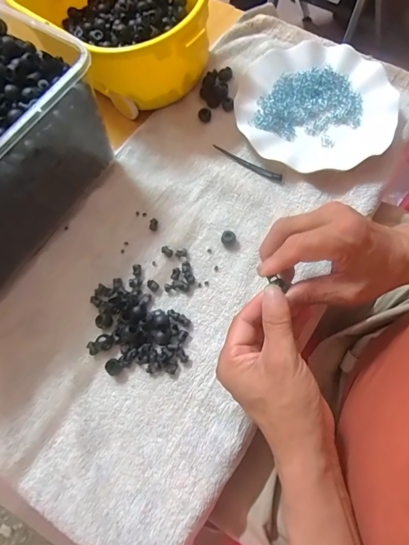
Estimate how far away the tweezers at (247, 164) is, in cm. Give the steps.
Edge pixels: (213, 148), (282, 179)
True span parallel to the image plane ≈ 8.6 cm
Span in the image = √((282 − 213)² + (179 − 148)²) = 76 px
Focal length ≈ 390 px
Depth = focal length × true span ÷ span in the image = 390 × 8.6 ÷ 76 = 44.1 cm
